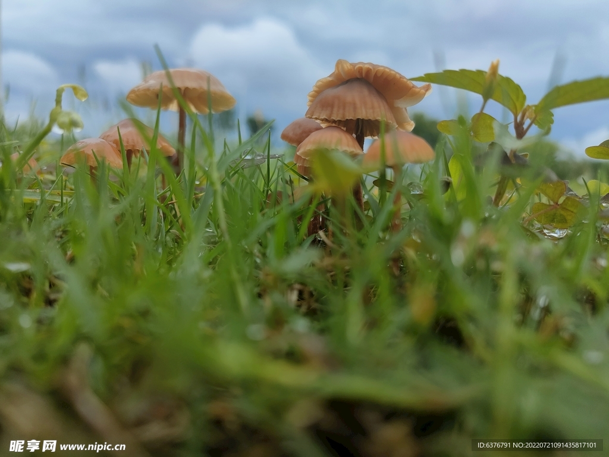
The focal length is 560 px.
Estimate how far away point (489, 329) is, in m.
0.09
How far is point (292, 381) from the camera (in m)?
0.08
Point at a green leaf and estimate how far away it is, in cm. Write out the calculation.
Pixel: (476, 85)
Edge pixels: (411, 78), (525, 97)
Apparent size = √((525 - 411)² + (97 - 78)²) = 116 px
Physical size ≈ 2.8 cm
Depth = focal length · physical size / apparent size = 560 · 2.8 / 116 = 13.5 cm
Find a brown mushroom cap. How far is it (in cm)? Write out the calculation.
Pixel: (382, 83)
Edge pixels: (317, 81), (422, 99)
Apparent size = √((422 - 317)² + (99 - 81)²) = 107 px
Physical size ≈ 3.0 cm
Depth = focal length · physical size / apparent size = 560 · 3.0 / 107 = 15.7 cm
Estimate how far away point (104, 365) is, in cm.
8.8
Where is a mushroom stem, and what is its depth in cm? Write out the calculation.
Pixel: (358, 185)
Edge pixels: (359, 119), (361, 211)
Apparent size = √((361 - 359)² + (211 - 119)²) = 92 px
Physical size ≈ 2.4 cm
Depth = focal length · physical size / apparent size = 560 · 2.4 / 92 = 14.6 cm
